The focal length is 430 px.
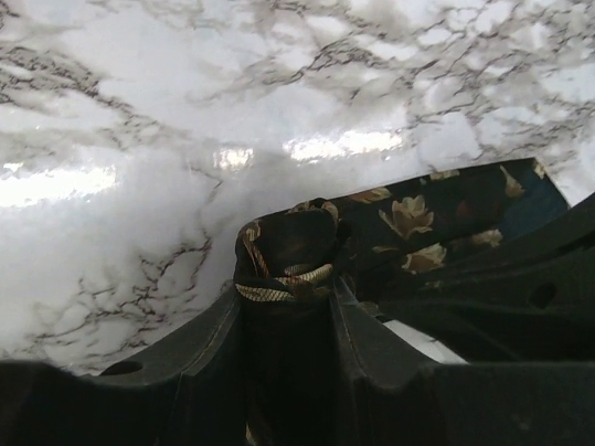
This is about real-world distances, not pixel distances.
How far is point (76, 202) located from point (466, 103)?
21.0 centimetres

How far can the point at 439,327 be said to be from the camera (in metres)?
0.17

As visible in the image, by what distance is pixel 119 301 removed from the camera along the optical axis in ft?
0.59

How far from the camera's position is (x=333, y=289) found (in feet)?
0.42

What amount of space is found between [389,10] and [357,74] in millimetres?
41

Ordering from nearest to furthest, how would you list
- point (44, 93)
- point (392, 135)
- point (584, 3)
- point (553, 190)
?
point (44, 93), point (392, 135), point (553, 190), point (584, 3)

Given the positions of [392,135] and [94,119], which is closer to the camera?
[94,119]

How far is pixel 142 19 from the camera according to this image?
18.2cm

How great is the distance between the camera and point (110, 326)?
0.18 meters

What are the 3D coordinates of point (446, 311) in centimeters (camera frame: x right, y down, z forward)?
(5.8, 3.4, 16.5)

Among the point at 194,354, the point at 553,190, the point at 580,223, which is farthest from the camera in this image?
the point at 553,190

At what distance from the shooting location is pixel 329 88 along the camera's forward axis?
0.707ft

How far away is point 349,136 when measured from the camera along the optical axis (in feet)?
0.72

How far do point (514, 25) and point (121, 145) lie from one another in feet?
0.79

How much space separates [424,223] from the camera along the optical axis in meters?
0.23

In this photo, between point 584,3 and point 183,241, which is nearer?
point 183,241

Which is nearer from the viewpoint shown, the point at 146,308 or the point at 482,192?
the point at 146,308

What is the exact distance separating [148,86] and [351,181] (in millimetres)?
104

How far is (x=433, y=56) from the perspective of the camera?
239 mm

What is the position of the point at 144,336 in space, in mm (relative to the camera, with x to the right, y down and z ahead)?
(-65, 48, 184)

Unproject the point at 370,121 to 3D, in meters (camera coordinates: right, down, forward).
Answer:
(0.038, -0.052, 0.224)

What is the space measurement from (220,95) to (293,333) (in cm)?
11.8

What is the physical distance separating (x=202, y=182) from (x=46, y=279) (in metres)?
0.07
